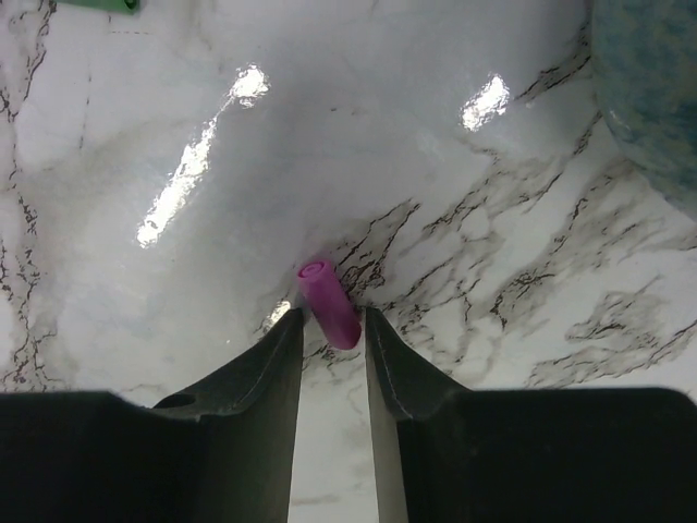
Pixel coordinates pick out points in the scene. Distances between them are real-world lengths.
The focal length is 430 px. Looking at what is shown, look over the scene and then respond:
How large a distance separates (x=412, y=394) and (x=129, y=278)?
0.365 feet

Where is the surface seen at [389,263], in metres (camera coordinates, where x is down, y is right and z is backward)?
(0.000, 0.012, -0.141)

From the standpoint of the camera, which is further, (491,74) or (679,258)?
(679,258)

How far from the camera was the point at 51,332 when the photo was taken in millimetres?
156

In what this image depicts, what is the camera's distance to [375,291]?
0.147m

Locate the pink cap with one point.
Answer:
(327,301)

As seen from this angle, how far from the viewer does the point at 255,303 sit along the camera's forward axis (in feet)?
0.490

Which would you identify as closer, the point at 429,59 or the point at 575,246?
the point at 429,59

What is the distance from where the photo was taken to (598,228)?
0.134 metres

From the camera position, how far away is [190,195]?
130mm

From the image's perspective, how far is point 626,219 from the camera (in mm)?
133

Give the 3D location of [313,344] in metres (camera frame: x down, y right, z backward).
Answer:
(0.030, -0.014, -0.158)

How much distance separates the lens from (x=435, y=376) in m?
0.088

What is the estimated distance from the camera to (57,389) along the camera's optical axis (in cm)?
17.1

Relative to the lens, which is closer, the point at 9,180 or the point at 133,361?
the point at 9,180

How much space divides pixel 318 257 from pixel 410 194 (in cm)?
3.6

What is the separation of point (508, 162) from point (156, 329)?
13.2 cm
